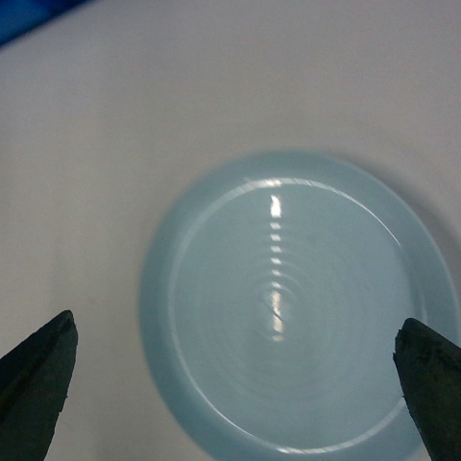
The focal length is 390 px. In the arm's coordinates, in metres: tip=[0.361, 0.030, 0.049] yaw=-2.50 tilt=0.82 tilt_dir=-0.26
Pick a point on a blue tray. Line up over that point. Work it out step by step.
Blue tray: at (300, 303)
Where the gripper would land: (351, 301)
Gap right in the image ≈ -0.029 m
Gap up in the image ≈ -0.002 m
Image right, in the arm's axes = (cos(yaw), sin(yaw)) = (cos(-2.50), sin(-2.50)) = (-0.801, -0.598)
Image up, in the arm's axes = (-sin(yaw), cos(yaw)) = (0.598, -0.801)
Move = gap right × image right + gap up × image up = -0.029 × (-0.801, -0.598) + (-0.002) × (0.598, -0.801) = (0.022, 0.019) m
New position = tip + move = (0.361, 0.030) + (0.022, 0.019) = (0.383, 0.049) m
Distance to move = √(0.022² + 0.019²) = 0.029 m
Already lined up (within 0.02 m)? 0.029 ≥ 0.02, so no
